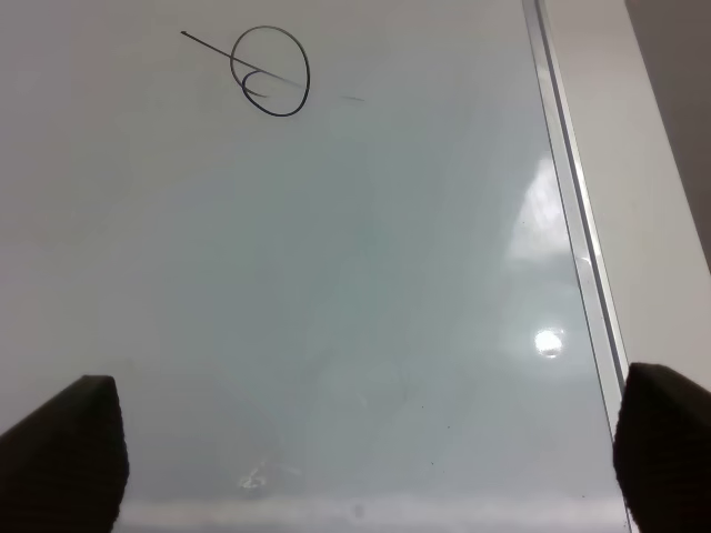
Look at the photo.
- How far is pixel 368,292 from me, looking through this camera?
- Looks like 42.9 centimeters.
- Need depth of pixel 8,22 from the camera.
- It's roughly 52.0 centimeters from the lens.
- Compare the depth of pixel 110,461 and pixel 138,183; which is closer to the camera?
- Pixel 110,461 sits closer.
- What's the distance to pixel 292,335 from the camera position?
- Depth: 40.7 centimeters.
- How far is pixel 292,335 away from pixel 368,292?
- My estimate is 5.7 centimeters.
- Report the depth value at pixel 696,122.
- Somewhere near 58.1 centimeters.
- Tell me how far it is between pixel 8,22 and pixel 138,183.
- Somewhere around 19.2 centimeters.
